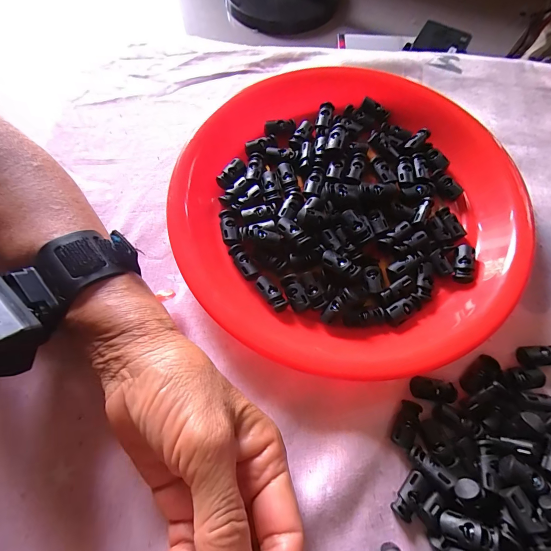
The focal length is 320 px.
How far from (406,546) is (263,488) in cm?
9.9

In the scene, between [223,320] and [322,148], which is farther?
[322,148]

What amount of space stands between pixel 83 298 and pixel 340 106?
0.841 feet

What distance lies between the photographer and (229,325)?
20.8 cm

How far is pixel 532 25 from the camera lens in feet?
1.948

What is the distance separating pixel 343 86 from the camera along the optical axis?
0.286m

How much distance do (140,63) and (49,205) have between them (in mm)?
198

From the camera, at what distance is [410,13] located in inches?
54.51

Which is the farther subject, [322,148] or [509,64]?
[509,64]

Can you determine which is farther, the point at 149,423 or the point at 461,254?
the point at 461,254

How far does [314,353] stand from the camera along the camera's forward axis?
0.669ft

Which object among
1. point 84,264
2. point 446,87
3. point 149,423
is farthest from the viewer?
point 446,87

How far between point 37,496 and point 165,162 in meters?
0.249

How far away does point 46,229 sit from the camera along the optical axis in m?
0.194

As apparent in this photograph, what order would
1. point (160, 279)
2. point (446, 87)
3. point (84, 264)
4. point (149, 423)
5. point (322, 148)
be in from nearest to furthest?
1. point (149, 423)
2. point (84, 264)
3. point (160, 279)
4. point (322, 148)
5. point (446, 87)

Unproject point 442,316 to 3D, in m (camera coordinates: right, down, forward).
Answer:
(0.115, 0.028, 0.223)

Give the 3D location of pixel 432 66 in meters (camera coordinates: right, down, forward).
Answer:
(0.151, -0.201, 0.313)

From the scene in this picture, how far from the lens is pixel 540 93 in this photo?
30.9 cm

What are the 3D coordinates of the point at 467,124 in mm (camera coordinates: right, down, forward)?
(156, -123, 264)

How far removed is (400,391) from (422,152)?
0.633 ft

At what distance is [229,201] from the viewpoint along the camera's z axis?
0.255 m

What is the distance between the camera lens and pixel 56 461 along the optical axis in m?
0.199

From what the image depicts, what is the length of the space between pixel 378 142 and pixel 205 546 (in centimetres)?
28.3
